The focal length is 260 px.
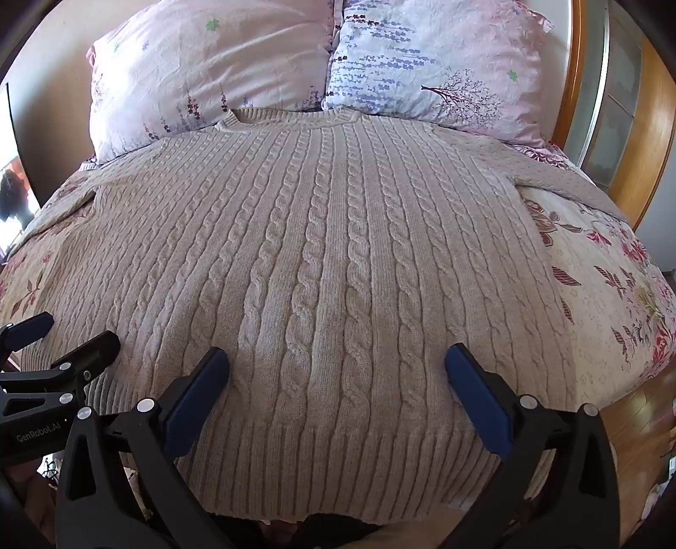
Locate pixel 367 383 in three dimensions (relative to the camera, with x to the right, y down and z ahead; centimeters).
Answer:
(1.2, 4.4, 9.9)

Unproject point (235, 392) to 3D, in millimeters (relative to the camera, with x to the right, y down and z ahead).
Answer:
(-43, 49, 95)

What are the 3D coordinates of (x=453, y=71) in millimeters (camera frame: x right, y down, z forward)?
(179, -311, 279)

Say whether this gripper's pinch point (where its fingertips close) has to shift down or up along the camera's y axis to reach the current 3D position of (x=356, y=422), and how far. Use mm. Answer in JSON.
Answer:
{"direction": "down", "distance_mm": 20}

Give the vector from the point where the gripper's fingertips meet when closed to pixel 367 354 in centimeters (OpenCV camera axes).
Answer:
(1.2, -0.3, -2.3)

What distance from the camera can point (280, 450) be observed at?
81 millimetres

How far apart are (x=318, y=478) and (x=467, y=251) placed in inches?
5.76

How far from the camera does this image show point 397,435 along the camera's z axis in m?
0.085

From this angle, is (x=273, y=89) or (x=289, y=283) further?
(x=273, y=89)

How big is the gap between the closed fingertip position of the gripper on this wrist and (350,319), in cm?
2.1

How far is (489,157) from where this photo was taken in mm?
264

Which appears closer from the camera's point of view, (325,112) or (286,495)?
(286,495)

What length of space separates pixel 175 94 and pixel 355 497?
0.512m

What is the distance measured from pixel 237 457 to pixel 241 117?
1.466 ft

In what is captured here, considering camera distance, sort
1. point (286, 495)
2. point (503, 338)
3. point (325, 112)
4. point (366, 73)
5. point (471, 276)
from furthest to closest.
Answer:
point (325, 112) > point (366, 73) > point (471, 276) > point (503, 338) > point (286, 495)

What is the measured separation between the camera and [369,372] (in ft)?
0.333

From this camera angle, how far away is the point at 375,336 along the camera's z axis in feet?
0.367

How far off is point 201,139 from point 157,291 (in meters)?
0.301

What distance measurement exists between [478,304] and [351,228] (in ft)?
0.285

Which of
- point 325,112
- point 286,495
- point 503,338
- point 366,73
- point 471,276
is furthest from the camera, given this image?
point 325,112

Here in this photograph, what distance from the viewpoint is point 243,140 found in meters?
0.290

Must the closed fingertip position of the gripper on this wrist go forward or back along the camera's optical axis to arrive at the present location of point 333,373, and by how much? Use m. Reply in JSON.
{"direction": "back", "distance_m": 0.028}

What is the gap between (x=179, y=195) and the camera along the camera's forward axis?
7.99 inches

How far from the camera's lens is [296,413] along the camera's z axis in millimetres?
91

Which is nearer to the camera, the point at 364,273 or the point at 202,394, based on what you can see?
the point at 202,394

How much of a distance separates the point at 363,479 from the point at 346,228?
13.6 cm

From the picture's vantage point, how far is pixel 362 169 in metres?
0.223
